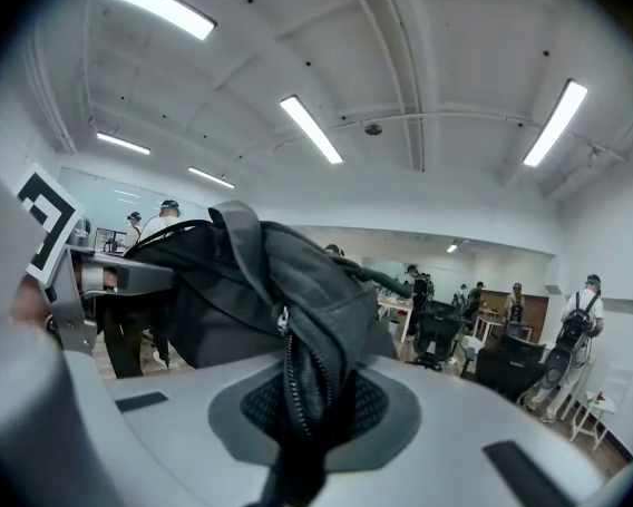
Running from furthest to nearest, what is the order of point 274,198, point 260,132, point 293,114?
1. point 274,198
2. point 260,132
3. point 293,114

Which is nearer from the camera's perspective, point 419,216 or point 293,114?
point 293,114

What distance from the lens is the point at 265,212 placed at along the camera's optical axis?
5.051 meters

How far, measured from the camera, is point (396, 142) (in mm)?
2665

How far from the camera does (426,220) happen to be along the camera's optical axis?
9.190 feet

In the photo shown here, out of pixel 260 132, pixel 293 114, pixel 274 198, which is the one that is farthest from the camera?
pixel 274 198

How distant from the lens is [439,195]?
272.8cm

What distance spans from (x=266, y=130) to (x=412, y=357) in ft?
17.298

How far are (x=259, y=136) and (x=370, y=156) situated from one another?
2503mm

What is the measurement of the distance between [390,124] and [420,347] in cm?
344.1

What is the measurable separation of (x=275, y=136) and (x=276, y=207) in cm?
200.2

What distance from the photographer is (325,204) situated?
398.0 centimetres

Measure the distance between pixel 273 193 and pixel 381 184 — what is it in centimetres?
317.4

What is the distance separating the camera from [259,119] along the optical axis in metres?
2.790

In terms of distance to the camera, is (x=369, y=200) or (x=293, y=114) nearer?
(x=293, y=114)

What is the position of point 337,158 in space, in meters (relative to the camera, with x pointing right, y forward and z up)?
(0.302, 2.358, 1.430)

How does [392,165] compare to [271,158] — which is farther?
[271,158]

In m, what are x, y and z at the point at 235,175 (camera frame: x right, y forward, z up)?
(-2.620, 4.972, 2.554)

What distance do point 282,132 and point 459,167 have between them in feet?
12.016

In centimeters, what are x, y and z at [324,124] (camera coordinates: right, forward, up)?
(13.6, 266.7, 235.5)

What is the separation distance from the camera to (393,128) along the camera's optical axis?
2367mm

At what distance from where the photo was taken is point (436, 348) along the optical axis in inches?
65.26

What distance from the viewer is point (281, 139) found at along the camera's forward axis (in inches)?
132.32
